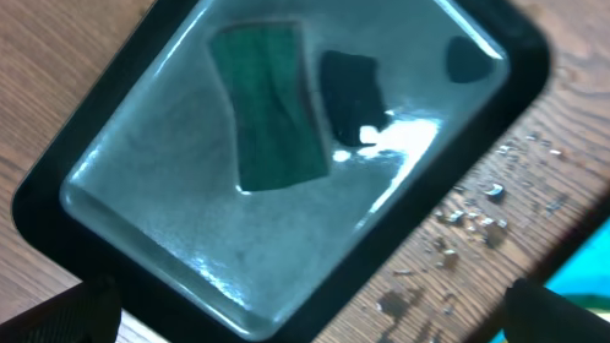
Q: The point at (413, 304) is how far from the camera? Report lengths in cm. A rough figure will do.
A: 28 centimeters.
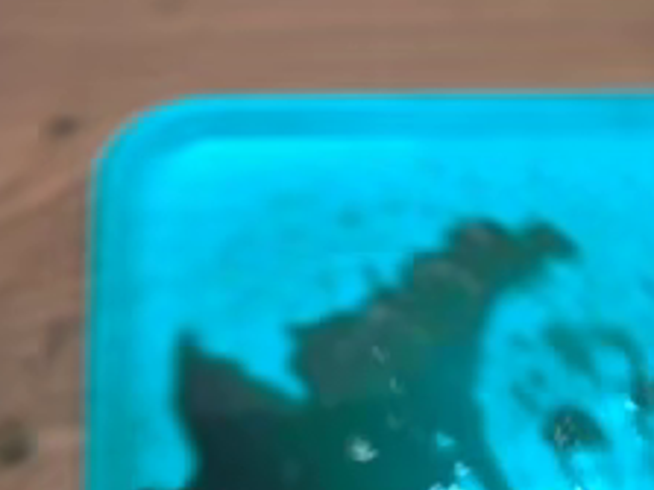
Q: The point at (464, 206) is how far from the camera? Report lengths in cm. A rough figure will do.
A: 42 centimeters.
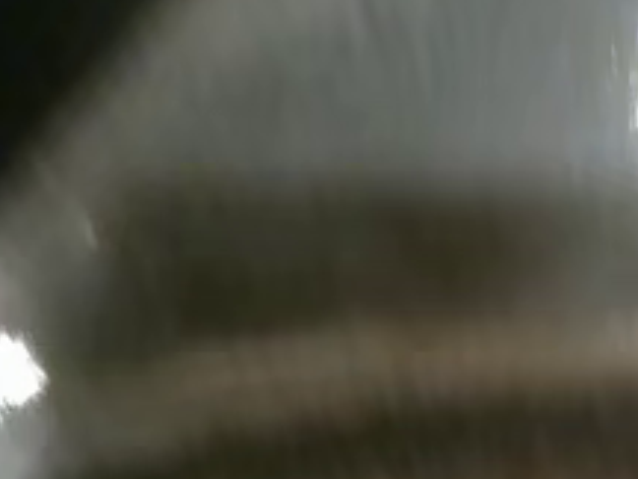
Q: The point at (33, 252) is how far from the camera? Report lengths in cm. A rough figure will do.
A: 8 centimeters.
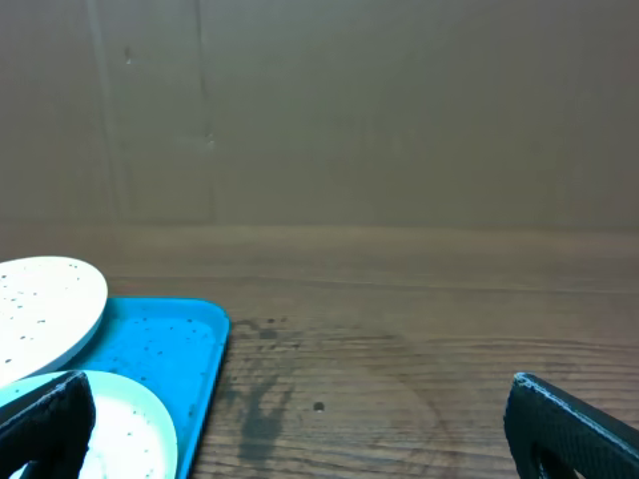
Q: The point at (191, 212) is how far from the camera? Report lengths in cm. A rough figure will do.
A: 64 centimeters.
